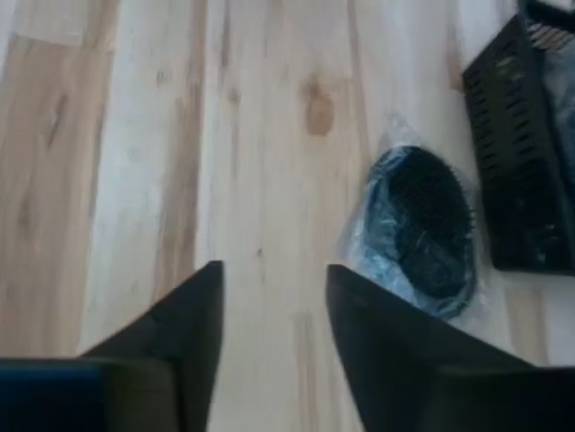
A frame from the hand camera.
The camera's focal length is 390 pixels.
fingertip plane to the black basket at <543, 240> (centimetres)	7
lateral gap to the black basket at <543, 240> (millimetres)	136 to the right
